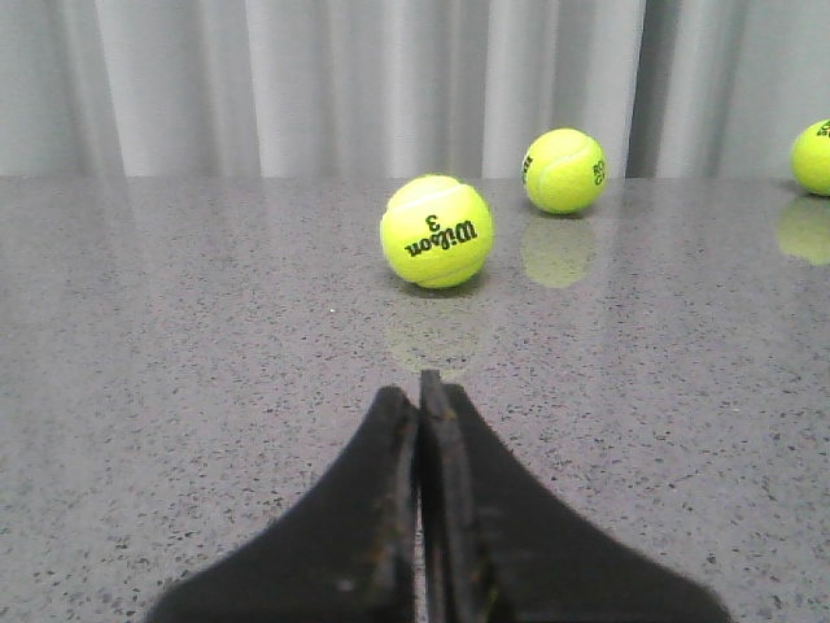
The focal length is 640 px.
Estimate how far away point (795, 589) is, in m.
0.19
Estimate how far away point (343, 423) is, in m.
0.26
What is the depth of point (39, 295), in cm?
38.6
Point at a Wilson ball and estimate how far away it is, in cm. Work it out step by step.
Location: (436, 223)
Edge pixels: (380, 231), (493, 231)
Apparent span = 493 - 380 = 113 px
Physical span ≈ 6.6 cm
Depth = focal length * physical span / apparent span = 640 * 6.6 / 113 = 37.4 cm
